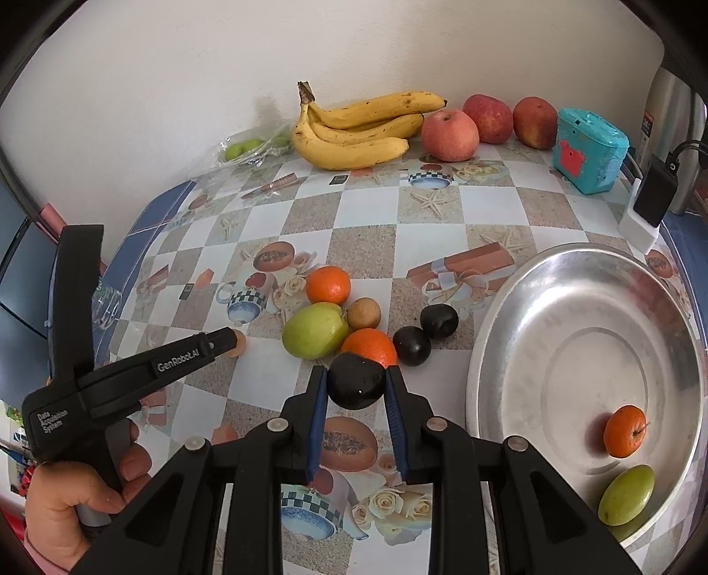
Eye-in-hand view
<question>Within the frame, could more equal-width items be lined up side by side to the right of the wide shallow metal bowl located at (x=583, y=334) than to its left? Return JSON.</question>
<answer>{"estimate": "no"}</answer>
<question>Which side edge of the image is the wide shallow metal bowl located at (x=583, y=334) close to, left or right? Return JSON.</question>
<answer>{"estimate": "right"}</answer>
